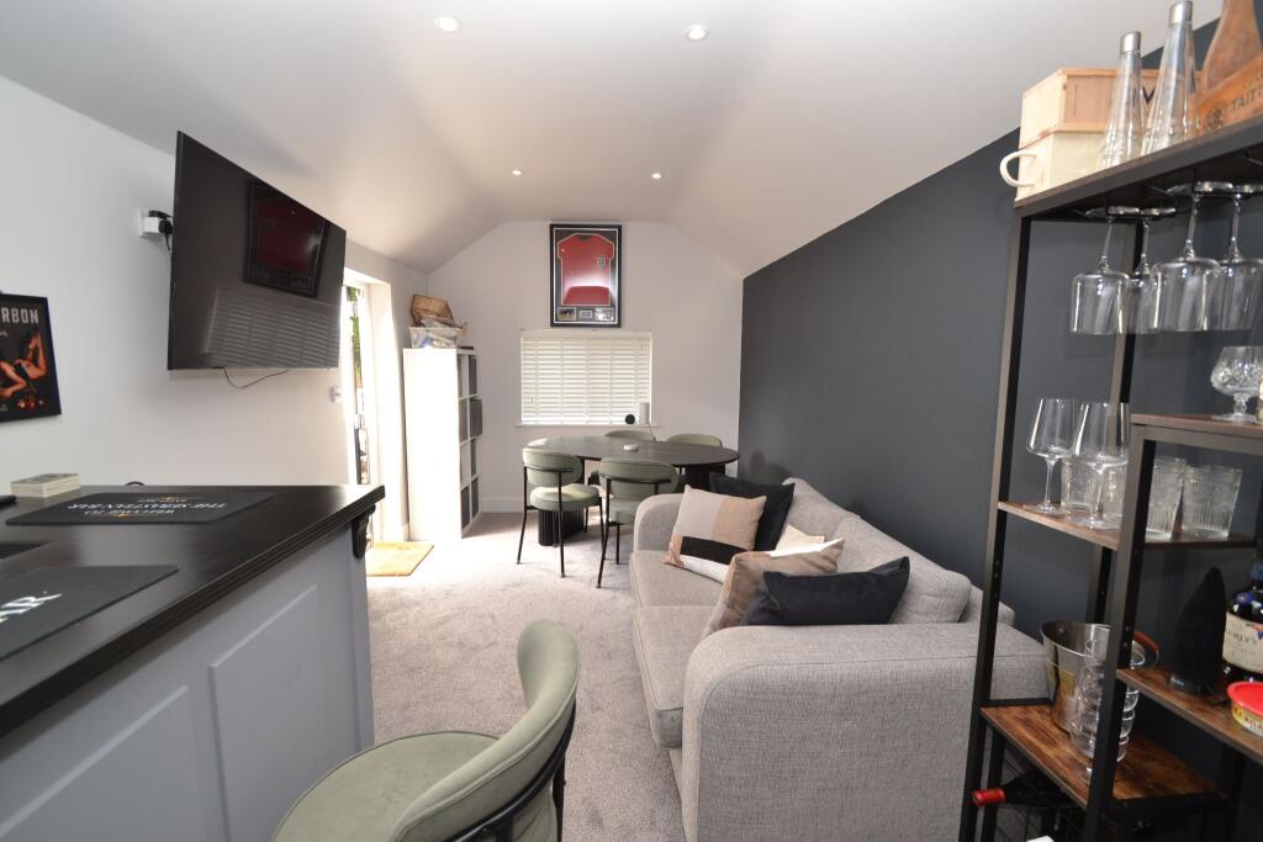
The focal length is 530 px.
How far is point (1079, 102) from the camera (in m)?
1.094
